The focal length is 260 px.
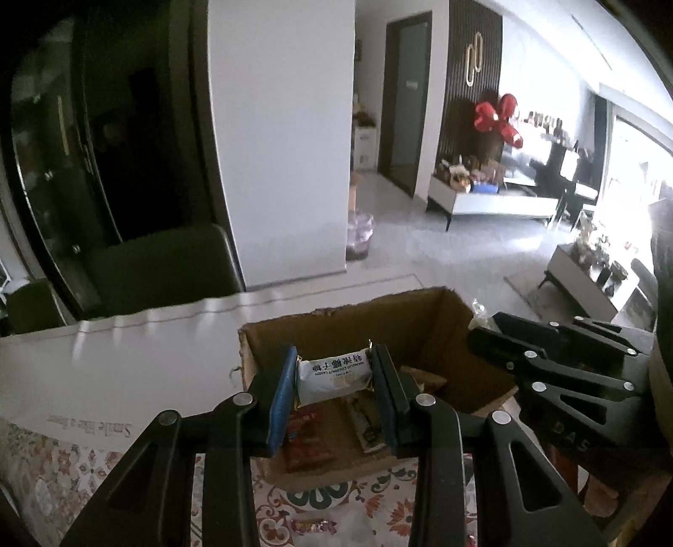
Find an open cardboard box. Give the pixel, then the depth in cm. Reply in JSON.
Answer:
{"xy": [425, 320], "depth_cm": 30.2}

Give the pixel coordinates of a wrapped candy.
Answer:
(313, 526)

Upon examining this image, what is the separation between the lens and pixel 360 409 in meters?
0.300

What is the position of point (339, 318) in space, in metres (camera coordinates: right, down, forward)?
(0.006, 0.032, 0.257)

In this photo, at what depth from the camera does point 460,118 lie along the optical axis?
5.665 ft

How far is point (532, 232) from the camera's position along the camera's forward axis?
2.253 metres

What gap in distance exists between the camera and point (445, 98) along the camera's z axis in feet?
5.228

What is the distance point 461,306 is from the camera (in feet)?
0.856

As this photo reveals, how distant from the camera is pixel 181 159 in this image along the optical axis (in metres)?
1.004

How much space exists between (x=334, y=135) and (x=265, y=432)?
1.181 metres

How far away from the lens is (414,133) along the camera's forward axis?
232.4cm

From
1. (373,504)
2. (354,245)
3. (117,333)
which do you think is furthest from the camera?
(354,245)

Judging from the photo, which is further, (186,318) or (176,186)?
(176,186)

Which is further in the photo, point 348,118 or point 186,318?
point 348,118

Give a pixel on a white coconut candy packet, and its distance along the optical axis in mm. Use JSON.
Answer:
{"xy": [332, 375], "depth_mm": 114}

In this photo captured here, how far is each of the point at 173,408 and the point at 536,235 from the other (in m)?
3.282

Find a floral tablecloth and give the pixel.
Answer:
(63, 467)

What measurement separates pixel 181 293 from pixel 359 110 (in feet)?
11.491

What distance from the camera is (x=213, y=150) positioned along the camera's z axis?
88.7 centimetres

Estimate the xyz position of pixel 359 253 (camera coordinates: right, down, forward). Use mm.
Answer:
(174, -213, 1698)

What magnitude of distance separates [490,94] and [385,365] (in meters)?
2.723
